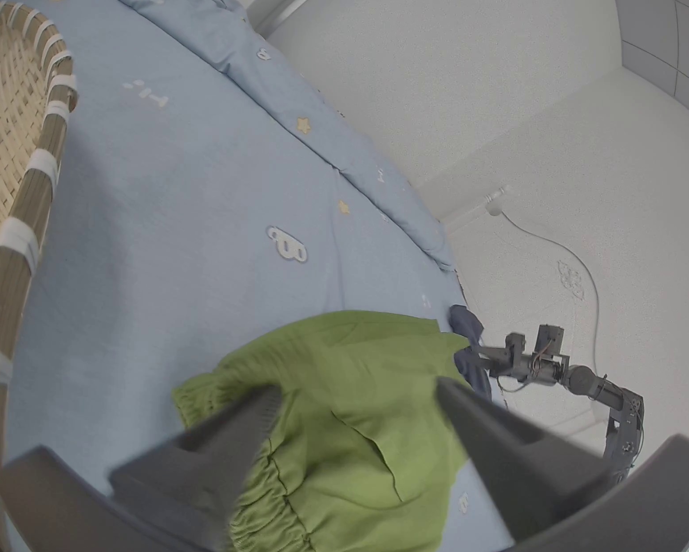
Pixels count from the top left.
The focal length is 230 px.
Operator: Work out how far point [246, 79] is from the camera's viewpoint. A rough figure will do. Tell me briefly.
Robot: About 30 cm from the camera.
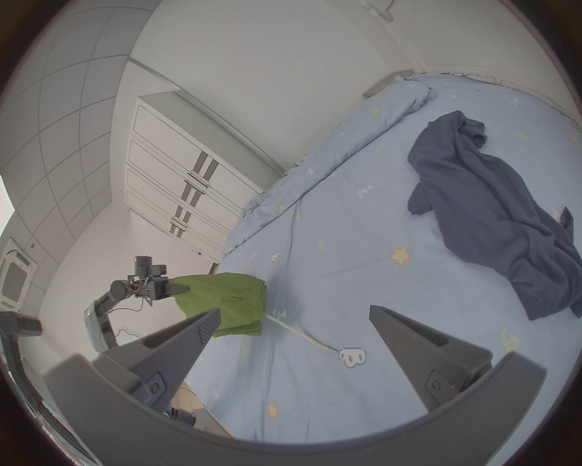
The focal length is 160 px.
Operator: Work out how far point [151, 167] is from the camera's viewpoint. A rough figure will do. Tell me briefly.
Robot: About 122 cm from the camera.
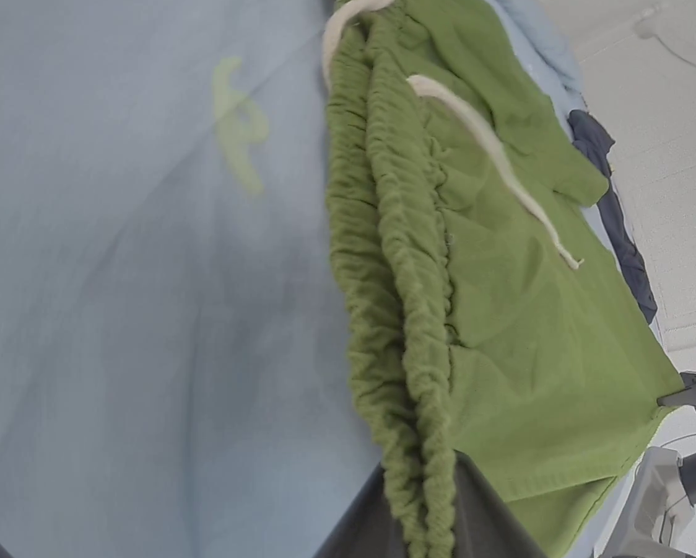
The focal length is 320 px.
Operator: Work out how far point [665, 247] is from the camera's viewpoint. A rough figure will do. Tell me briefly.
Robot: About 75 cm from the camera.
